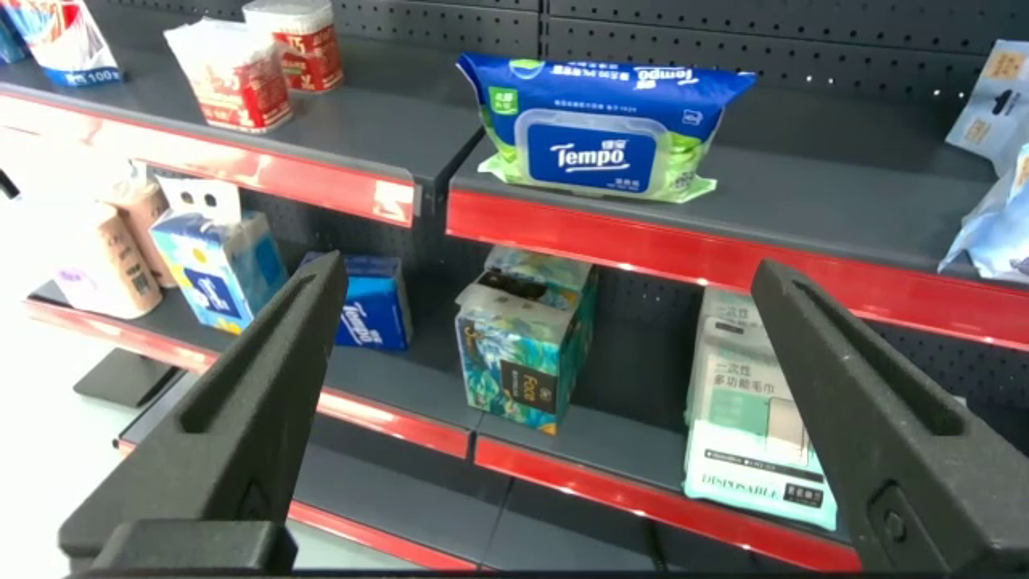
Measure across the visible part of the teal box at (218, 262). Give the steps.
Physical span ≈ 15.0 cm
Edges: (180, 285), (270, 234)
Span in pixels = √((270 − 180)² + (285 − 234)²) = 103 px
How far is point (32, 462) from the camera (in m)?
1.201
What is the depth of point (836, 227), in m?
0.386
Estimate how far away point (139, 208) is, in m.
0.791
